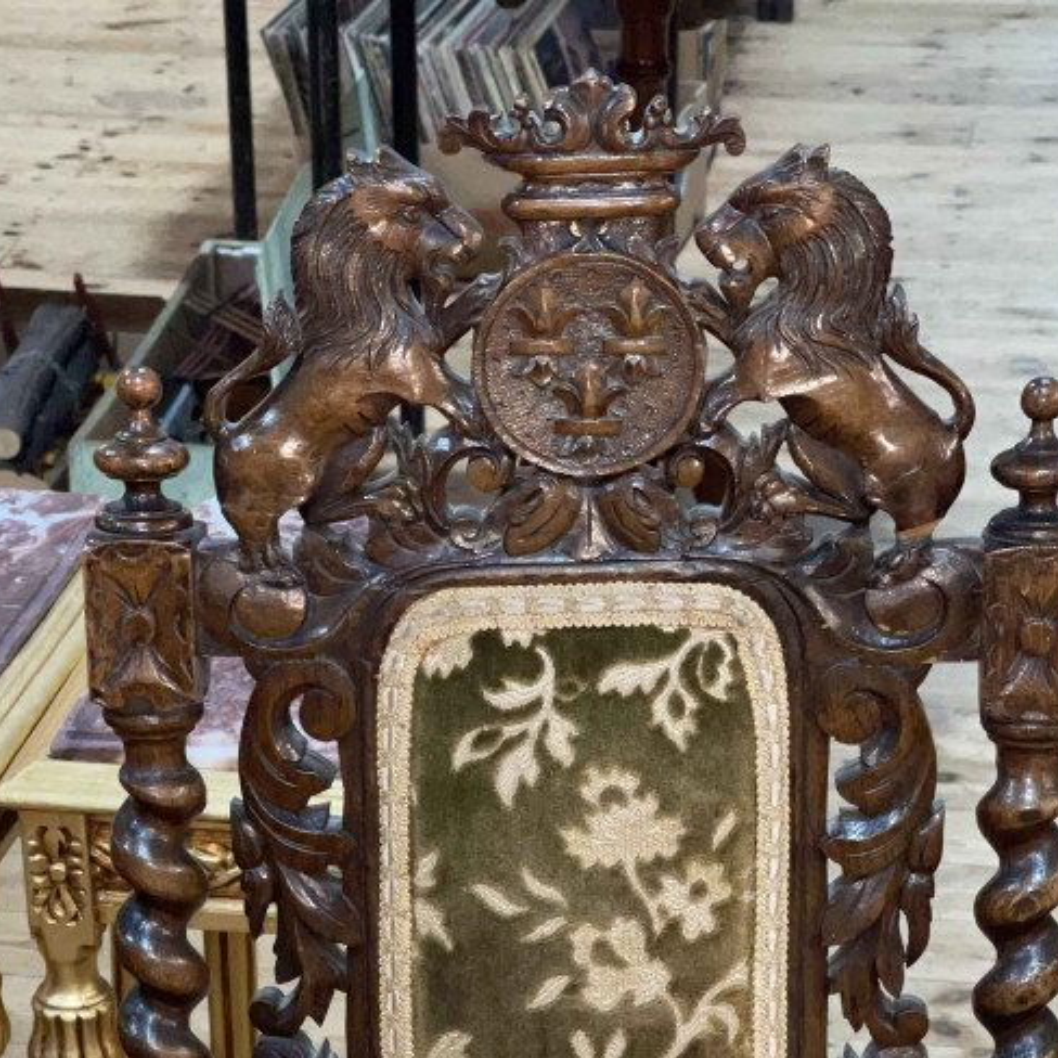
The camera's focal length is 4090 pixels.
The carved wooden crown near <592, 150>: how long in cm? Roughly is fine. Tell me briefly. 15 centimeters end to end.
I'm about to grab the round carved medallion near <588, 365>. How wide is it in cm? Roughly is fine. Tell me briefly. About 11 centimeters, judging by the image.
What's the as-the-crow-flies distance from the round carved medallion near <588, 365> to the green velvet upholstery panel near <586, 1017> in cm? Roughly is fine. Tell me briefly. Somewhere around 34 centimeters.
